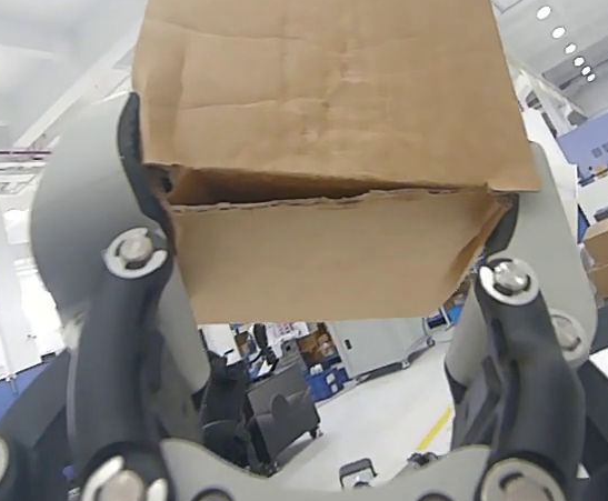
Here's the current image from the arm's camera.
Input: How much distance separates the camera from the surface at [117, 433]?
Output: 0.07 m
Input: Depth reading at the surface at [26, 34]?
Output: 6.02 m
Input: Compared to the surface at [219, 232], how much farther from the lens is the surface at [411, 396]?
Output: 5.02 m
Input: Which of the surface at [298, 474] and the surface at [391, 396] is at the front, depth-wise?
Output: The surface at [298, 474]
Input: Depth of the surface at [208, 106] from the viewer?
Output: 0.10 m
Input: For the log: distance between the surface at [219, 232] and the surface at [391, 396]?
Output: 5.63 m
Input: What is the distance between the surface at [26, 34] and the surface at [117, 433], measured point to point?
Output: 7.28 m
